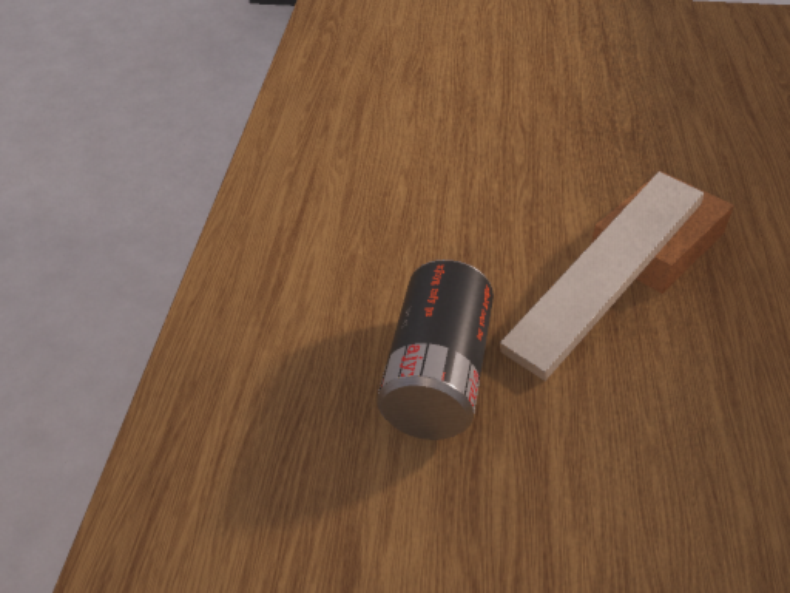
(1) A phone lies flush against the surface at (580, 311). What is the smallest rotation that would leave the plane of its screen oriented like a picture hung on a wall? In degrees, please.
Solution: 77°.
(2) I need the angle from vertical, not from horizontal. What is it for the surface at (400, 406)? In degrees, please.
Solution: 0°.
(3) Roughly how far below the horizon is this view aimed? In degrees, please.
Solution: 45°.
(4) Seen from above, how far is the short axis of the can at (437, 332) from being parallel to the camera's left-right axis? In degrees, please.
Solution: 11°.
